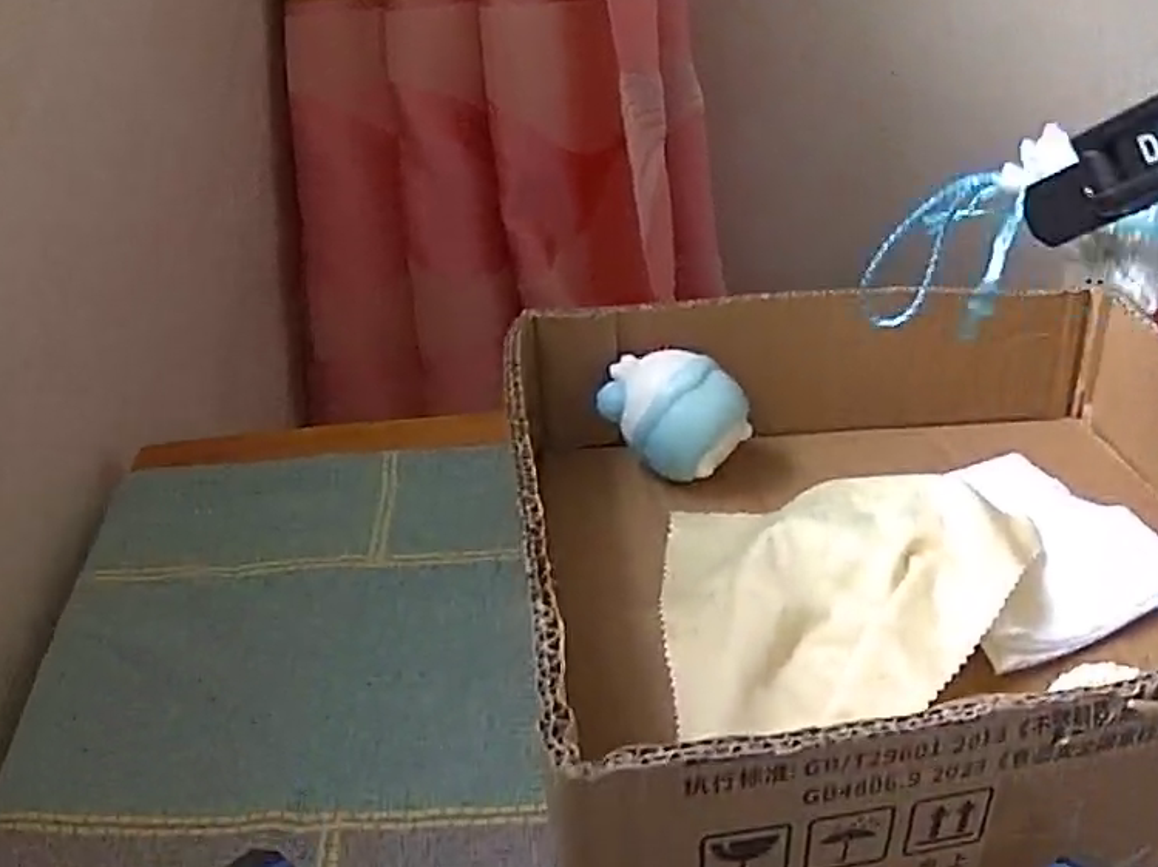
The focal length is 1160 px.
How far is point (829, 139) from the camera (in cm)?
120.7
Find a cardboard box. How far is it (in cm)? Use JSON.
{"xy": [995, 792], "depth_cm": 25.3}
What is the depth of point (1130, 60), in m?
1.17
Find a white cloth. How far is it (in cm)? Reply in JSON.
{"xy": [1087, 559], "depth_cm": 37.0}
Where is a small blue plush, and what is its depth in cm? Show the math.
Pixel: (675, 409)
Edges: (625, 357), (724, 460)
Size in pixels = sqrt((724 - 625)**2 + (460 - 357)**2) = 143 px
Real size ~ 5.4 cm
Depth = focal length * real size / size in pixels = 1160 * 5.4 / 143 = 43.8 cm
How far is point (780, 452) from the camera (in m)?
0.46
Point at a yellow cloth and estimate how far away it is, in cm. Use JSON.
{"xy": [806, 593], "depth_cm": 35.7}
